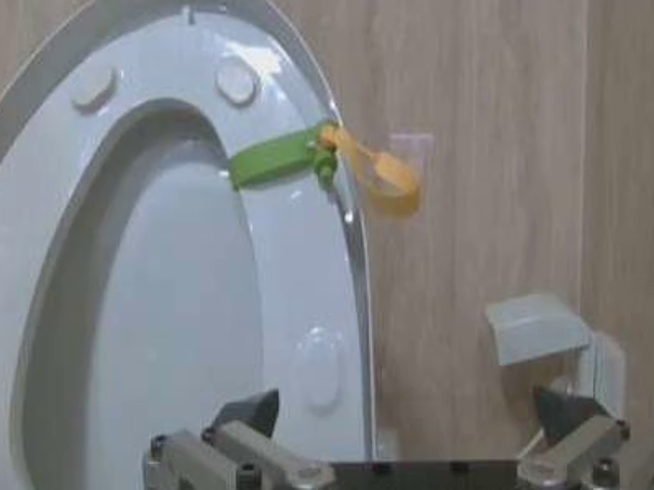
[request] Hey, which is nearer the camera, the lid seen at 138,384 or the spot at 358,120?
[reply] The lid seen at 138,384 is nearer the lens.
[request] Depth of the spot at 161,118 from the viewer?
[reply] 50.3 cm.
[request] How far is the spot at 286,374 from where the picture was taken?
[reply] Roughly 41.7 cm from the viewpoint.
[request] Checking: how far is the spot at 95,159 from my camera right now?
[reply] The spot at 95,159 sits about 49.5 cm away.
[request] Measure the straight-line distance from the spot at 286,374 to the spot at 644,385.
[reply] It's about 36.2 cm.
